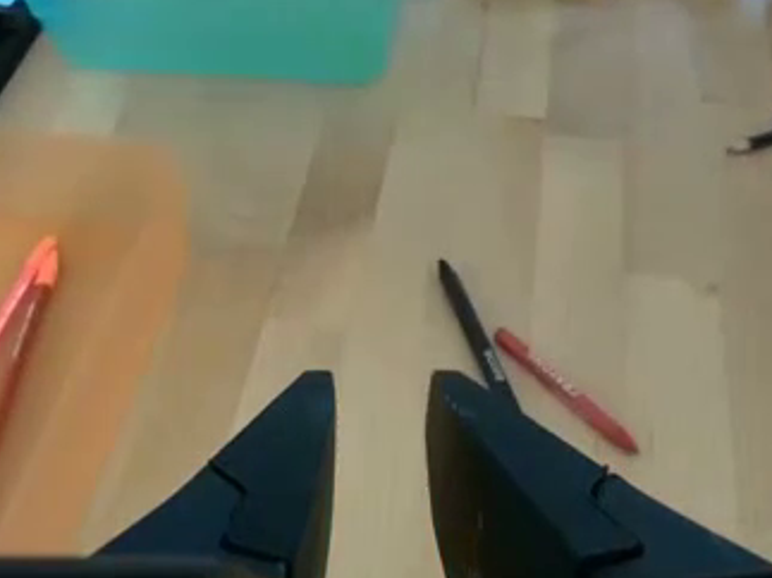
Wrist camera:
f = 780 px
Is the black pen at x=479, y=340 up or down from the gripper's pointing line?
Move the gripper down.

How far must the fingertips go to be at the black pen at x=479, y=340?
roughly 0.298 m

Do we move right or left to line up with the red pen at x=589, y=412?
From what I can see, right.

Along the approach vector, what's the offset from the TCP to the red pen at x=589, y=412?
Approximately 0.230 m.

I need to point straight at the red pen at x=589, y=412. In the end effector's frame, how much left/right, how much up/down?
You'd move 0.121 m to the right and 0.132 m down.

